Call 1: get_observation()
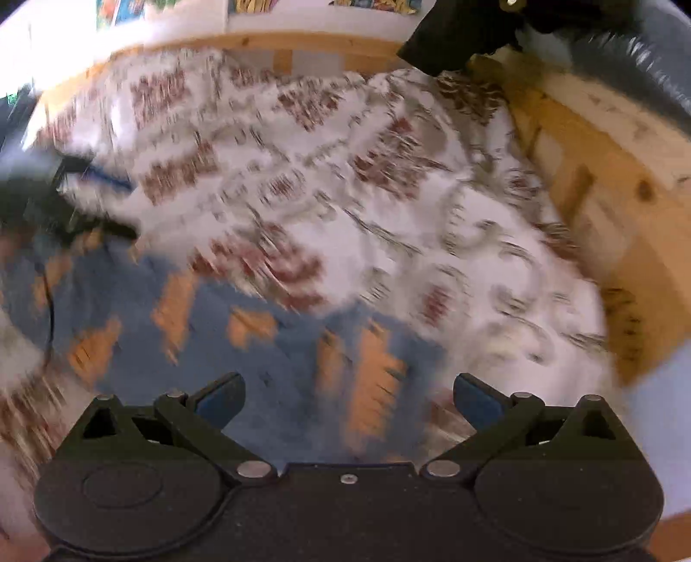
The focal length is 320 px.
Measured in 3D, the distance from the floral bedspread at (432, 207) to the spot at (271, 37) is 70.7 cm.
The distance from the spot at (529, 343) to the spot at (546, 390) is 3.8 cm.
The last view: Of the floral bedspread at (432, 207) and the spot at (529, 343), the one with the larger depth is the floral bedspread at (432, 207).
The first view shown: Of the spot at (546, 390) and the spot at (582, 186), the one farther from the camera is the spot at (582, 186).
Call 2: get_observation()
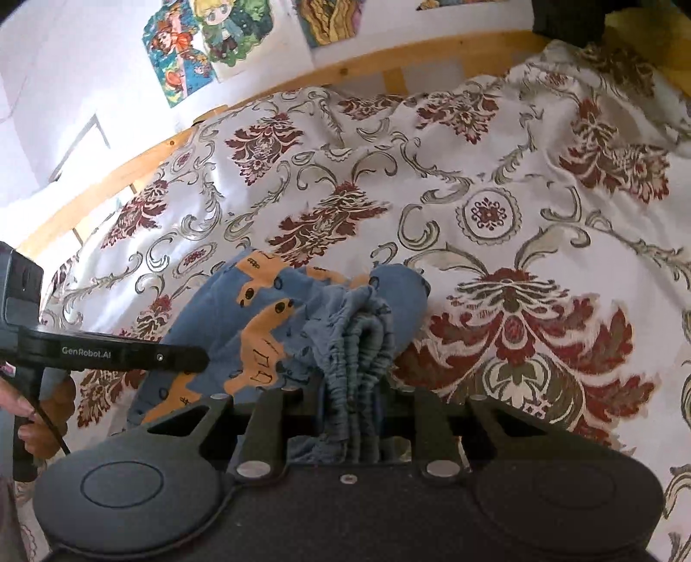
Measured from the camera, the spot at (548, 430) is 6.4 cm away.
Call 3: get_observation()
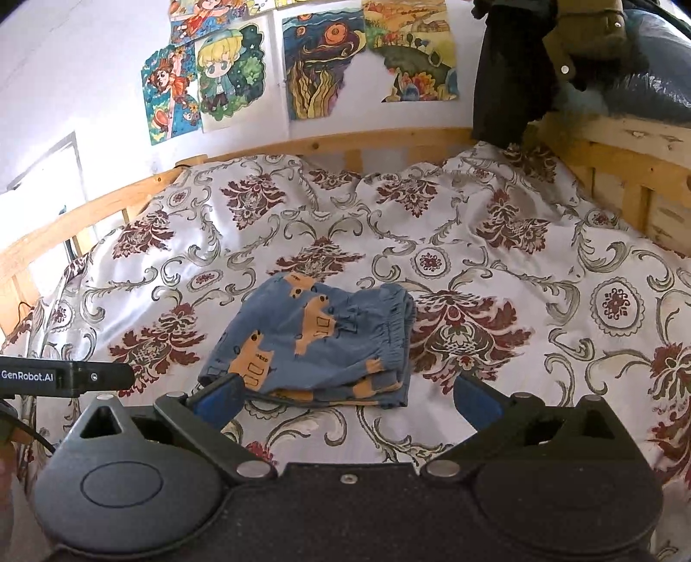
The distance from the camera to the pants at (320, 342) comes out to 32.4 cm.
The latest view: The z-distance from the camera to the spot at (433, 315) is 36.6 cm.
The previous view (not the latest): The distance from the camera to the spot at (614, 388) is 12.4 cm.
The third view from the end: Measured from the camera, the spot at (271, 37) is 62.2 cm away.
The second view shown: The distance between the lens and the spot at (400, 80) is 61.3 cm.
